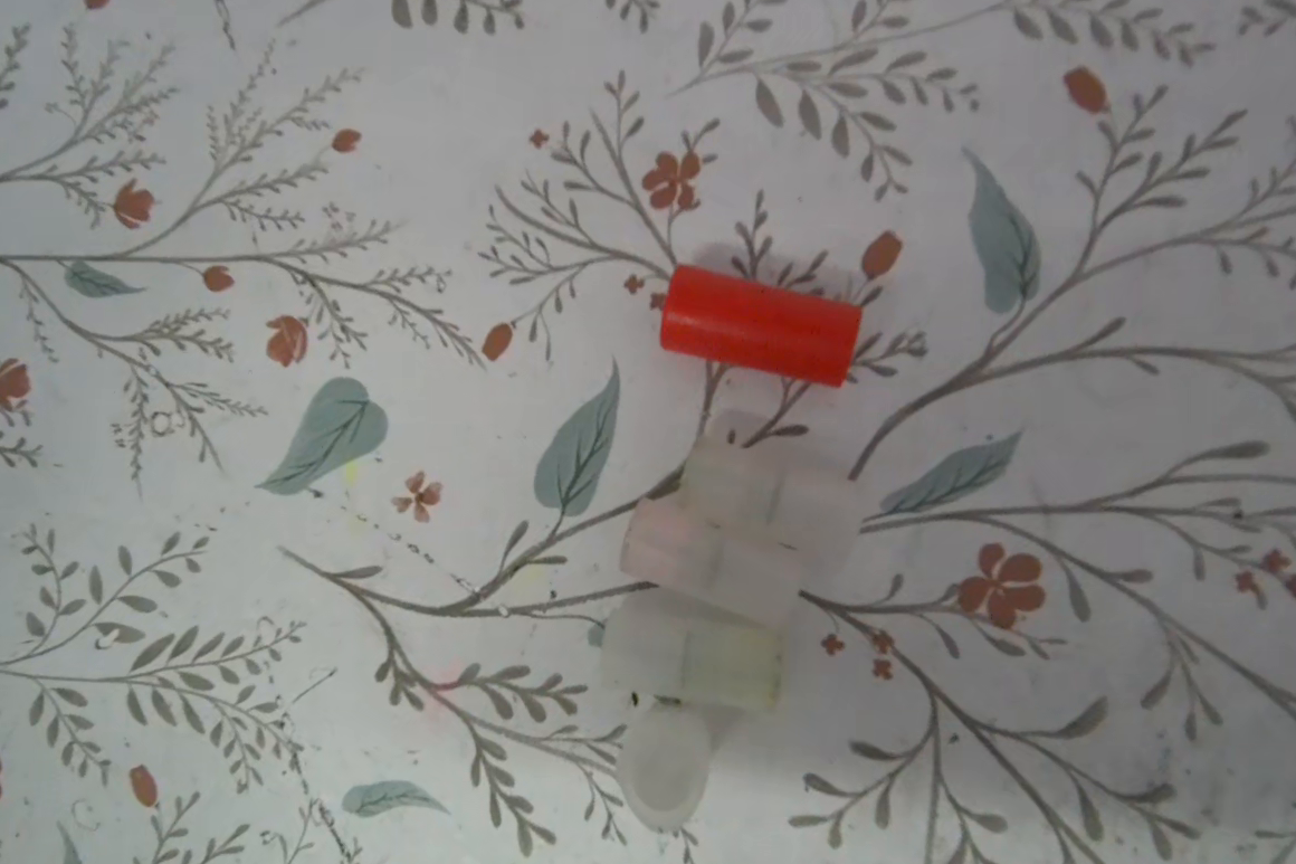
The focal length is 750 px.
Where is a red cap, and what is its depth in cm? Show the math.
Position in the image: (735, 322)
Edge pixels: (665, 305), (854, 349)
Size in pixels = sqrt((854 - 665)^2 + (349 - 305)^2) = 194 px
Physical size ≈ 3.8 cm
Distance from the camera = focal length * physical size / size in pixels = 750 * 3.8 / 194 = 14.7 cm
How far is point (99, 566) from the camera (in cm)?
18.5
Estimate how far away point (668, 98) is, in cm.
16.8
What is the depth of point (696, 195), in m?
0.165
